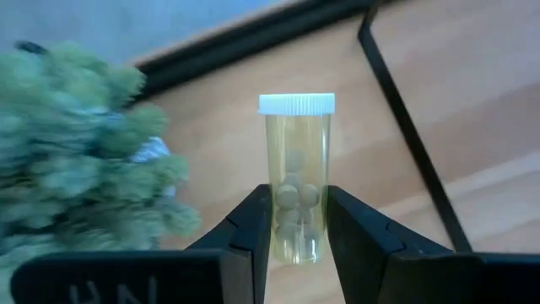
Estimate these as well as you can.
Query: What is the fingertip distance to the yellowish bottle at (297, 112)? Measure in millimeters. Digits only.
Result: 37
